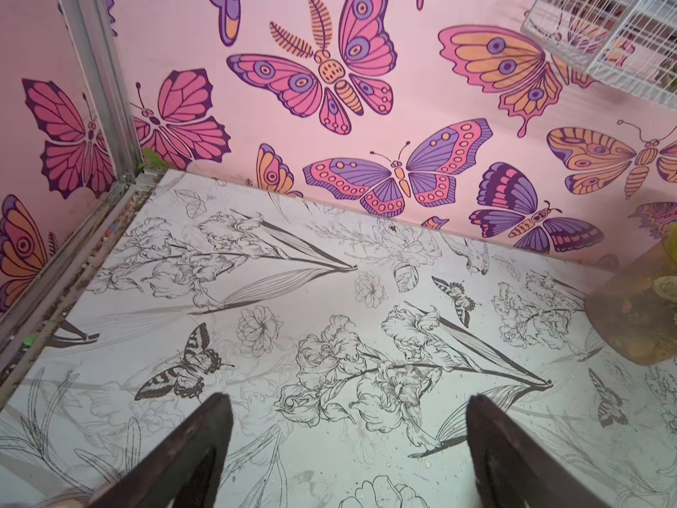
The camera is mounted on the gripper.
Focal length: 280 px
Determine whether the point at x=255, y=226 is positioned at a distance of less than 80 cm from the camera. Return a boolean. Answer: True
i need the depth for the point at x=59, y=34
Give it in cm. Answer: 35.1
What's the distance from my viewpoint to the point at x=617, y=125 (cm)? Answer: 46.5
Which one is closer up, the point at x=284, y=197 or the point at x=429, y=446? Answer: point at x=429, y=446
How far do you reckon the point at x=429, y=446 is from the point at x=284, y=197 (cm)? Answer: 42.0
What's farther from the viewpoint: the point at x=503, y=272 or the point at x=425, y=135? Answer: point at x=503, y=272
